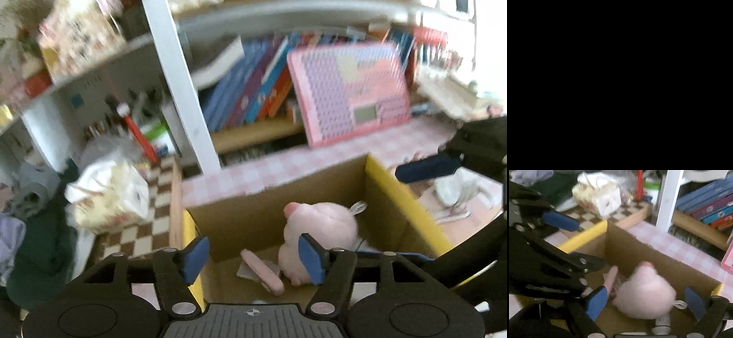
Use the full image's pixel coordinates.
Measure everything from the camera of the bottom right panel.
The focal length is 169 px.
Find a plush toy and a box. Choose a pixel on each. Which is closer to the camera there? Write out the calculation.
Plush toy: at (645, 297), depth ~ 23.3 cm
Box: at (651, 254), depth ~ 28.1 cm
Compare the depths: 23.3 < 28.1
Closer to the camera: plush toy
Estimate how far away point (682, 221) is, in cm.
52.0
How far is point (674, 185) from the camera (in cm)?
43.7
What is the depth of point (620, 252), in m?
0.327
